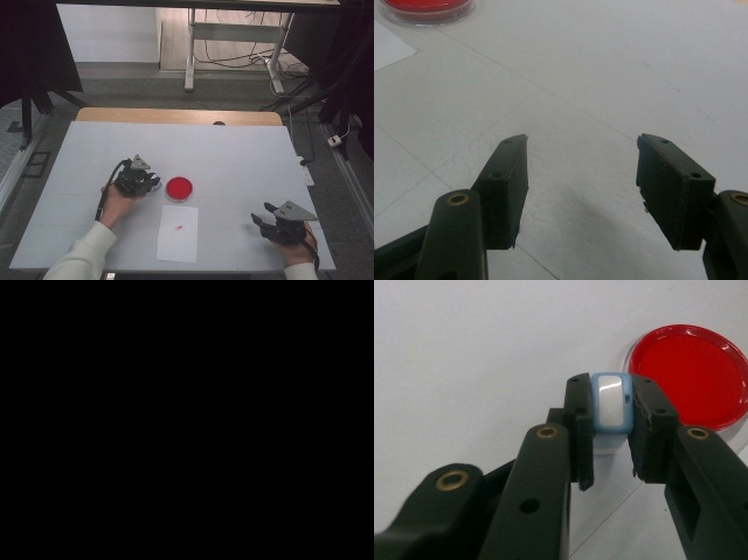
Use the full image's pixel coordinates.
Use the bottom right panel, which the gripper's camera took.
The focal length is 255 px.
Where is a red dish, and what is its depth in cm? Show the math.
Location: (695, 376)
Edges: (652, 329), (743, 416)
Size in the image = √((743 − 652)² + (416 − 329)²) = 126 px
Actual size ≈ 7.4 cm
Distance from the camera = focal length × actual size ÷ size in the image = 255 × 7.4 ÷ 126 = 15.0 cm
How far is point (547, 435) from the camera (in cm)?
7.8
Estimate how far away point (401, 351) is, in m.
0.167
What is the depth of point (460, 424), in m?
0.147
